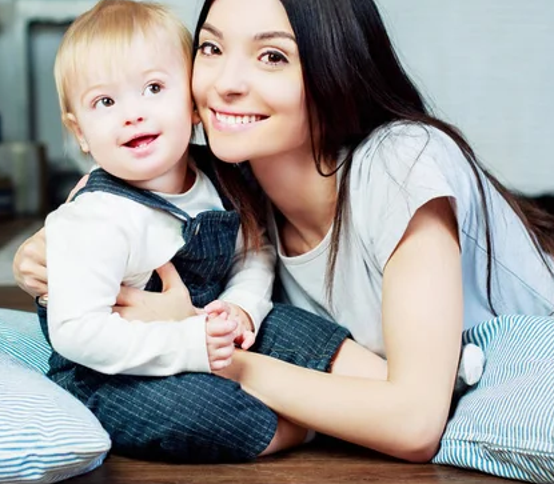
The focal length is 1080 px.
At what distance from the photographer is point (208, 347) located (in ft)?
4.16

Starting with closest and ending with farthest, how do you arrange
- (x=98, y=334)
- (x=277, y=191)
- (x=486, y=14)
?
(x=98, y=334), (x=277, y=191), (x=486, y=14)

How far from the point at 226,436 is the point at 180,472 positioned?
7 cm

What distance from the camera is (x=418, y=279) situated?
1.30 metres

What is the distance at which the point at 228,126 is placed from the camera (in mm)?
1362

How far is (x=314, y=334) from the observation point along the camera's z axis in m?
1.45

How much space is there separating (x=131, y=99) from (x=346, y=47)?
11.1 inches

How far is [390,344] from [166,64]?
44cm

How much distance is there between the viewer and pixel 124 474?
1.27 m

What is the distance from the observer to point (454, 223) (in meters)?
1.37

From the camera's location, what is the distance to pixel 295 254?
5.13ft

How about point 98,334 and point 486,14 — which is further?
point 486,14

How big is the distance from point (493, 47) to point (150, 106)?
7.05 feet

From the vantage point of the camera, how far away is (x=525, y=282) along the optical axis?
5.05 feet

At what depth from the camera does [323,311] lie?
155 cm

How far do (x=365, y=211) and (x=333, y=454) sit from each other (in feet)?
1.01

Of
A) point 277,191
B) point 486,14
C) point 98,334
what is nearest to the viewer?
point 98,334

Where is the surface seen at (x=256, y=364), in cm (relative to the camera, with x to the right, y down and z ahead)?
(-2, 15, 134)

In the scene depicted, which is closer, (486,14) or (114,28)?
(114,28)

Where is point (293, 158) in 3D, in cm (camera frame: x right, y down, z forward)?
(2, -11, 146)

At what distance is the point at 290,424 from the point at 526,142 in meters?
2.12

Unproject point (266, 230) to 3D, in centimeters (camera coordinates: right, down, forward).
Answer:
(-2, -2, 156)
